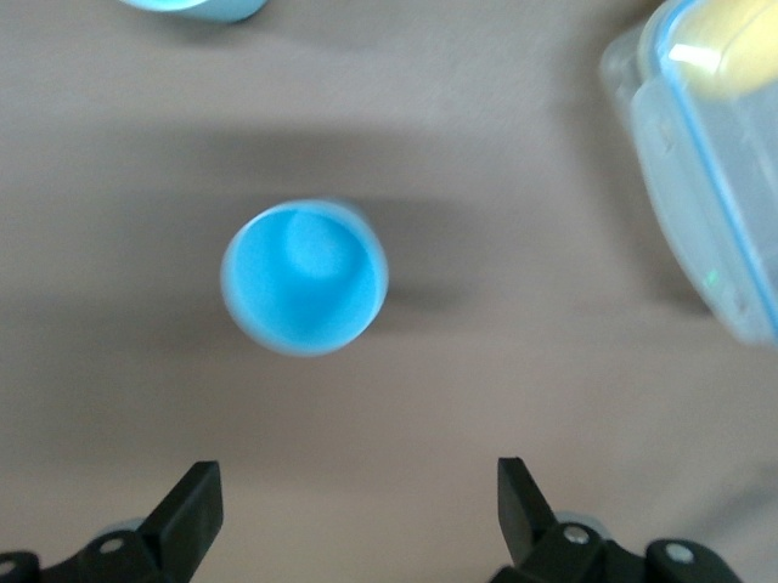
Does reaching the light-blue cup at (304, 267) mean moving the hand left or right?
left
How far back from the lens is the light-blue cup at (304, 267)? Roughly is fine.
about 0.31 m
